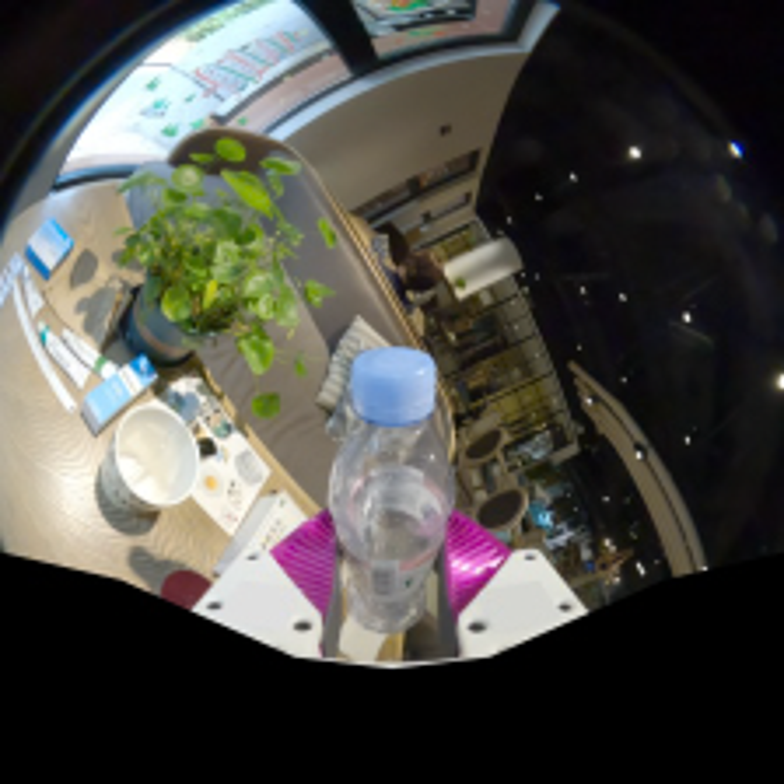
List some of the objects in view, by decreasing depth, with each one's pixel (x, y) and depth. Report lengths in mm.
1. white cylindrical lampshade: [495, 260]; 4558 mm
2. striped pillow: [358, 337]; 1238 mm
3. grey sofa: [299, 439]; 948 mm
4. white printed paper: [355, 642]; 416 mm
5. white printed paper: [232, 477]; 398 mm
6. green potted plant: [215, 267]; 248 mm
7. dark red round object: [187, 589]; 235 mm

